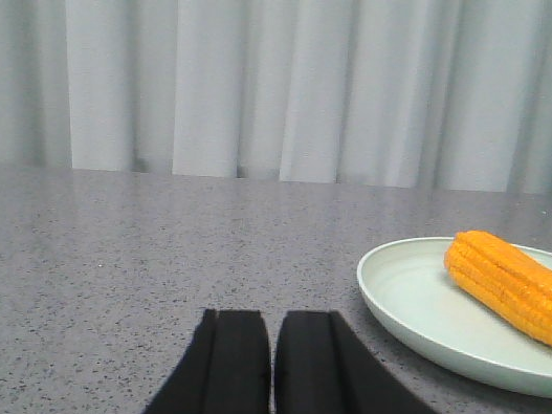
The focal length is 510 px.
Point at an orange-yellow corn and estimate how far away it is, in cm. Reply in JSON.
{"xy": [545, 304], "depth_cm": 30.9}
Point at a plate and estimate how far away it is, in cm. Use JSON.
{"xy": [407, 290], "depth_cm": 38.2}
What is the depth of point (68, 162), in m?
0.724
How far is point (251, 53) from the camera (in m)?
0.675
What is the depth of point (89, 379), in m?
0.269
